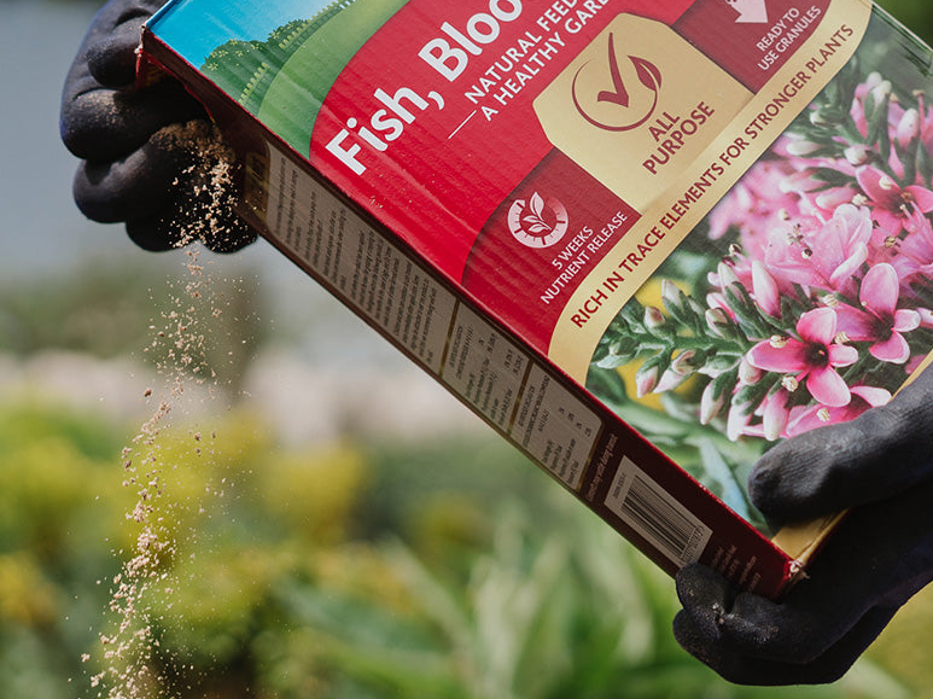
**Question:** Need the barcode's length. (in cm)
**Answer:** Best guess, 4.2 centimeters.

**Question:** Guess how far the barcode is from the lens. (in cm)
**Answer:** It's about 62.0 centimeters away.

